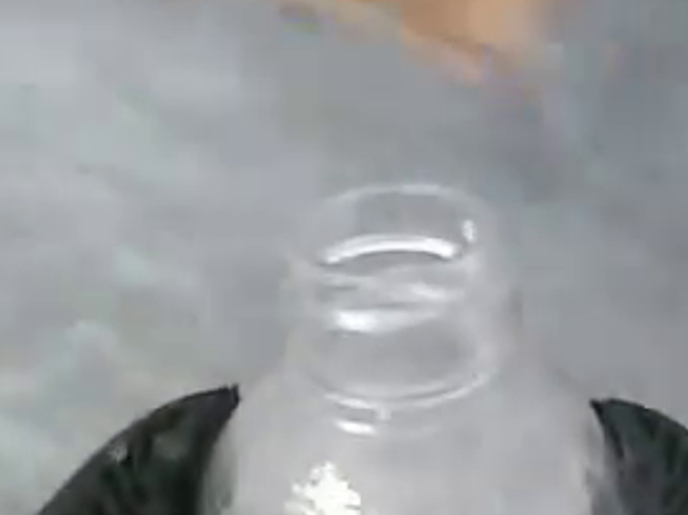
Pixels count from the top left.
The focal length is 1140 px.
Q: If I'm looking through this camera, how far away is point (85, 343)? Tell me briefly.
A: Looks like 24.4 centimetres.
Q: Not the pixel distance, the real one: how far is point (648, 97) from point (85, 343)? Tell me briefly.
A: Just about 13.0 centimetres.
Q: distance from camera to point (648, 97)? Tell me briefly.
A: Estimated at 24.1 centimetres.
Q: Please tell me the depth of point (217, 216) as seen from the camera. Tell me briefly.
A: Depth: 24.1 centimetres.
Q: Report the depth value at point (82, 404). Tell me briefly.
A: Roughly 24.6 centimetres.
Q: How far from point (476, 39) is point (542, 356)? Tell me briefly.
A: Straight line: 7.1 centimetres.
